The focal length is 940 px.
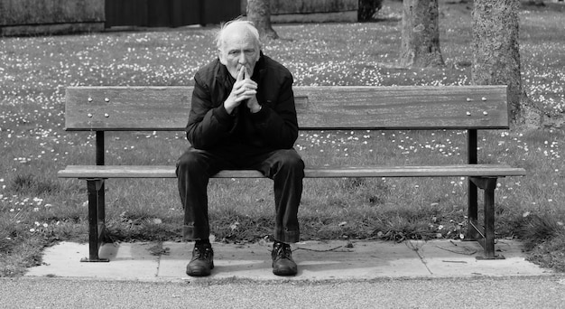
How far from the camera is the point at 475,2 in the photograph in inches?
355

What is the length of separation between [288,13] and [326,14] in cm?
129

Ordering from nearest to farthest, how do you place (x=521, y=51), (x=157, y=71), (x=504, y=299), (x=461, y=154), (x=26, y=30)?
(x=504, y=299) < (x=461, y=154) < (x=157, y=71) < (x=521, y=51) < (x=26, y=30)

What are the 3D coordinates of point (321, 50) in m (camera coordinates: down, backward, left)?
(-1.99, -17.91, -0.75)

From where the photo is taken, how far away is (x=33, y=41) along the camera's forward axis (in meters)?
19.1

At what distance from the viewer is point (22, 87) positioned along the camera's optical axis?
41.3 ft

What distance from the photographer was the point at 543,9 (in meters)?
32.5

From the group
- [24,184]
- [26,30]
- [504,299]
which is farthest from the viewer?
[26,30]

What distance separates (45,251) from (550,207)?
3121 millimetres

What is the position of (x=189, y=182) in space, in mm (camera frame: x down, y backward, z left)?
(145, -4938, 493)

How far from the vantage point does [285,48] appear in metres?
17.9

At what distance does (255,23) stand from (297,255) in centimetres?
1381

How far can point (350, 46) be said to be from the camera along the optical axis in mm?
18578

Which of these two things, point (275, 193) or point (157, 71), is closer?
point (275, 193)

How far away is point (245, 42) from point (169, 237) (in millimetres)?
1421

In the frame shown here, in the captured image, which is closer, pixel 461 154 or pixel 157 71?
pixel 461 154

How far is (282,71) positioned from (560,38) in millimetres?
16552

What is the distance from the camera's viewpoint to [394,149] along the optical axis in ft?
27.0

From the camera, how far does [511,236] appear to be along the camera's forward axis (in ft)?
18.7

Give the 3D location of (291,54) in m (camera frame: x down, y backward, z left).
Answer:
(-1.77, -16.61, -0.17)

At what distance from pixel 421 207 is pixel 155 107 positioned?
6.03 ft

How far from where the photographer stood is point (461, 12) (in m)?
29.5

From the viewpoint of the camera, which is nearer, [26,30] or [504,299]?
[504,299]
